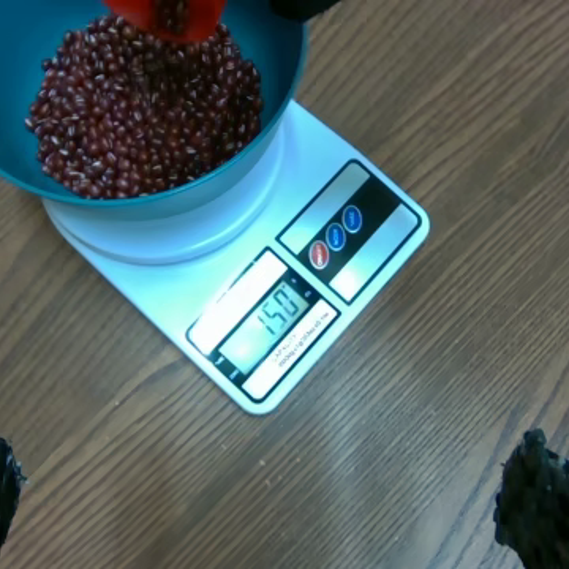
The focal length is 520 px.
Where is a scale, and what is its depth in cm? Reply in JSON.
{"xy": [253, 274], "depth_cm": 28.2}
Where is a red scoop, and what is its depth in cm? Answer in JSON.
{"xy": [176, 26], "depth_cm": 22.2}
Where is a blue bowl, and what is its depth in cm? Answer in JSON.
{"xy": [0, 33], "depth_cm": 25.9}
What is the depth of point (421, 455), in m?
0.277
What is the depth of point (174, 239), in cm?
27.0
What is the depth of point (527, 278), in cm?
30.0
